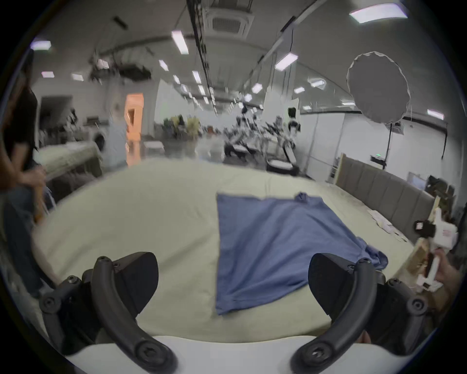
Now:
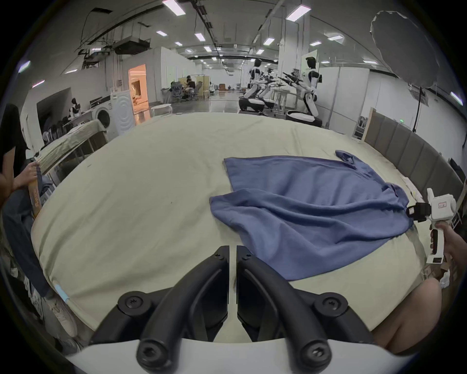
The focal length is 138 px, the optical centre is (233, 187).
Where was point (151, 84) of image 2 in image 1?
[145, 116]
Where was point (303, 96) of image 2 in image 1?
[283, 144]
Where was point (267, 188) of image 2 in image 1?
[236, 229]
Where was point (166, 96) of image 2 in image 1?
[158, 131]
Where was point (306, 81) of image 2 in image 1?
[286, 131]
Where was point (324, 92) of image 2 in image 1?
[303, 138]
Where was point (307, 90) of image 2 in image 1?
[286, 139]
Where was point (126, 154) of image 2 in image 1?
[131, 191]
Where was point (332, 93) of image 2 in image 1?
[310, 139]
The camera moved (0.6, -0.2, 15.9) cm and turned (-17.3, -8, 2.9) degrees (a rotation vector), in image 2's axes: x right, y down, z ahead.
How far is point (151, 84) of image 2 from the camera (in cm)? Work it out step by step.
Same point in image 1: (145, 116)
Lens distortion: too large to triangulate
Depth by eye ~ 477.6 cm
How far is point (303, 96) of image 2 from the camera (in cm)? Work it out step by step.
Same point in image 1: (283, 144)
Lens distortion: too large to triangulate
Depth by eye ~ 205.1 cm
